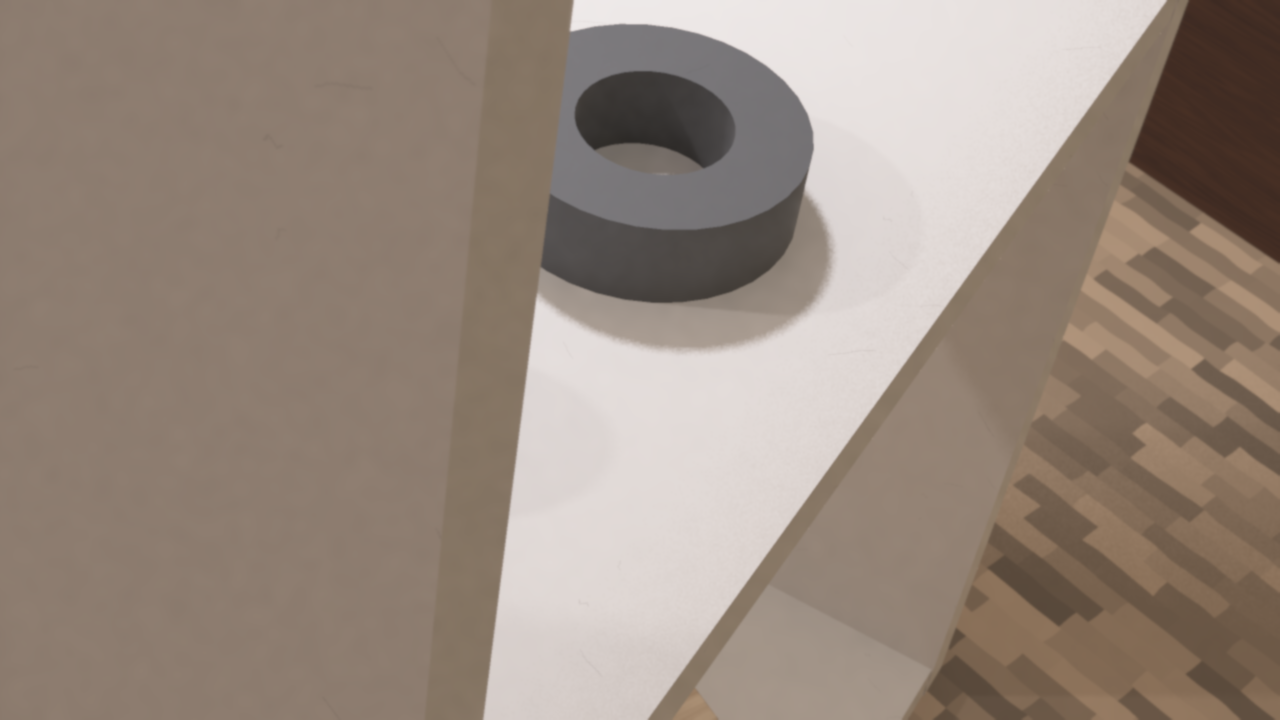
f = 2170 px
Q1. More than 120 centimeters between the camera and pixel [1150, 0]? Yes or no?
A1. No

Q2. More than 130 centimeters between the camera and pixel [1193, 127]? Yes or no?
A2. Yes

Q3. More than 20 centimeters between the camera and pixel [799, 485]? Yes or no?
A3. Yes

Q4. More than 60 centimeters between the camera and pixel [575, 52]? Yes or no?
A4. No

